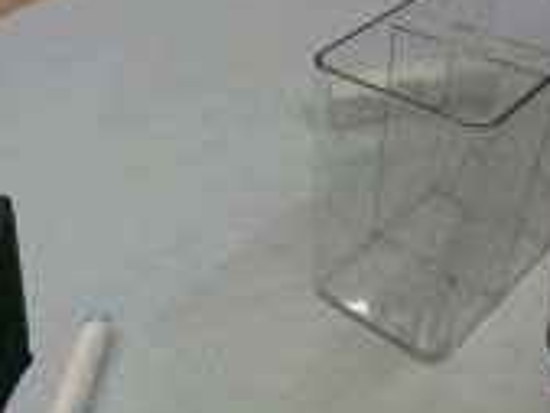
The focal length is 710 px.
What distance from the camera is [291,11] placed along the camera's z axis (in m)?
0.48

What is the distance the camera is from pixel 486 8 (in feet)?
0.94

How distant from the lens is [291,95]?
15.80 inches

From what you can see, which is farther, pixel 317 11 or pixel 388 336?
pixel 317 11

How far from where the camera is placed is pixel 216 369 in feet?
0.84

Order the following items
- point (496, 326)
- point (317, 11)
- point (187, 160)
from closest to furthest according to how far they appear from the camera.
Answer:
1. point (496, 326)
2. point (187, 160)
3. point (317, 11)

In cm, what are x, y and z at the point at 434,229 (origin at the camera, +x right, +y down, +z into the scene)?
(4.9, 0.7, 22.0)

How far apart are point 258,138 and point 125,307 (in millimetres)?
128

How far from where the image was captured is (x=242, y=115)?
38.8cm

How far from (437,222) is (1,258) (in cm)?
15.1

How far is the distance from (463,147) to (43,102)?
28.6 centimetres

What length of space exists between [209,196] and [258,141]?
50 mm

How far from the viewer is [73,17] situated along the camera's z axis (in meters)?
0.49

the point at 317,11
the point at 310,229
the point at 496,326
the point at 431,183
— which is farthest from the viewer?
the point at 317,11

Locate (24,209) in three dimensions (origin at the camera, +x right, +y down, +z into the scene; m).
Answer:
(-0.120, 0.002, 0.332)

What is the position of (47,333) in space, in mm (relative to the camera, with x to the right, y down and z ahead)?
(-90, 50, 271)

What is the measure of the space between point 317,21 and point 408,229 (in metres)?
0.27

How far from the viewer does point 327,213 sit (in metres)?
0.25

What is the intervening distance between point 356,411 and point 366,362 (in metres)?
0.02

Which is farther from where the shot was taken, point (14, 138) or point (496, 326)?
point (14, 138)

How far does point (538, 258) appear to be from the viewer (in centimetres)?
29.0

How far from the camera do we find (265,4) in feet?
1.62

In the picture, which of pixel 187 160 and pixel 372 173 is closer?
pixel 372 173
